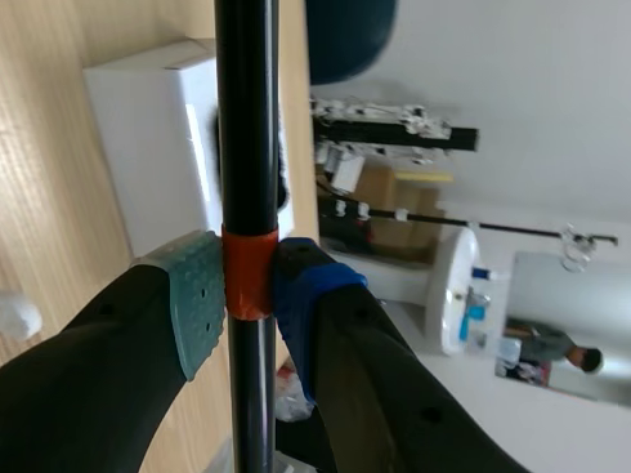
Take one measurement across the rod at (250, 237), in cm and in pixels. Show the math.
Real span ≈ 1.2 cm
Opposite edges: (222, 237), (277, 237)
Span in pixels = 277 - 222 = 55 px
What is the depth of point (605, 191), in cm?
210.5
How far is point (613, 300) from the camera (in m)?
2.358
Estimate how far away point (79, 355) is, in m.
0.071
